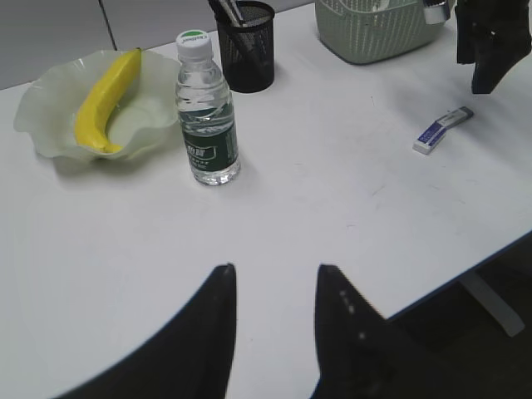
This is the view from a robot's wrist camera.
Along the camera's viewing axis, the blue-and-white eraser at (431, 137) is 50.9 cm out.
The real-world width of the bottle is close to 5.4 cm.
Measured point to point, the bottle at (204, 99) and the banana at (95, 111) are 20.1 cm apart.
